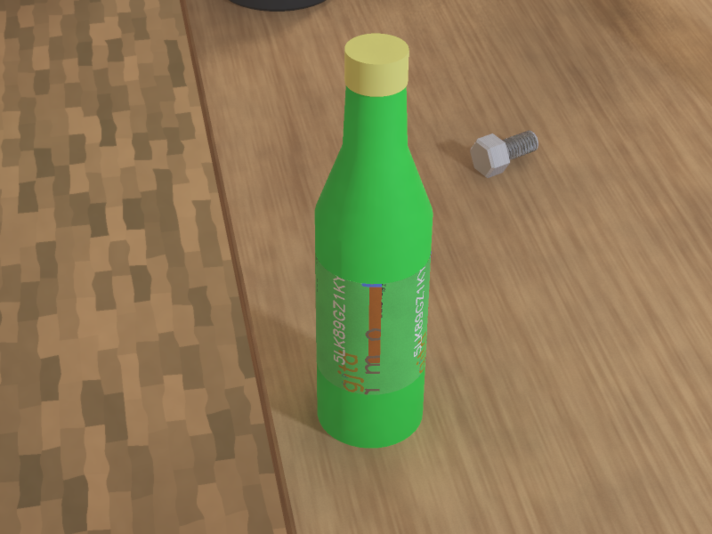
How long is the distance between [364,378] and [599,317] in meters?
0.19

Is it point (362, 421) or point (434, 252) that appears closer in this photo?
point (362, 421)

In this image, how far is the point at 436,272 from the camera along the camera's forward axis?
0.89m

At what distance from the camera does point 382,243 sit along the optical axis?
679mm

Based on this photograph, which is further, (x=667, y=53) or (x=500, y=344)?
(x=667, y=53)

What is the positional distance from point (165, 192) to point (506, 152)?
3.765 feet

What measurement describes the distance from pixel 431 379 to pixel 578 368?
0.09 meters

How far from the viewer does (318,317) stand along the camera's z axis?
28.84 inches

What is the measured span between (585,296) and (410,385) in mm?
175

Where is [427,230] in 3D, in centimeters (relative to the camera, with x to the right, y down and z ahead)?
(3.6, -1.8, 69.4)

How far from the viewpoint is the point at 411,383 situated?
2.448ft

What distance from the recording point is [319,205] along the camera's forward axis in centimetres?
69.5

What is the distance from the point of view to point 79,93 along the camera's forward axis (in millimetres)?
2275

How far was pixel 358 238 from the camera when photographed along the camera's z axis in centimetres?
67.9

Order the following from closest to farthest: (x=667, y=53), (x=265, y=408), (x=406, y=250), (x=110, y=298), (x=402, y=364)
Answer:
1. (x=406, y=250)
2. (x=402, y=364)
3. (x=265, y=408)
4. (x=667, y=53)
5. (x=110, y=298)

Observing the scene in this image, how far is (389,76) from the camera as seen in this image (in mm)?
639

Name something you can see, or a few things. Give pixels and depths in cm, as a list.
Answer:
- bottle [372,259]: 68.4 cm

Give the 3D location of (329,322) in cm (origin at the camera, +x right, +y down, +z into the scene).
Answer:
(-1.4, 2.9, 72.1)
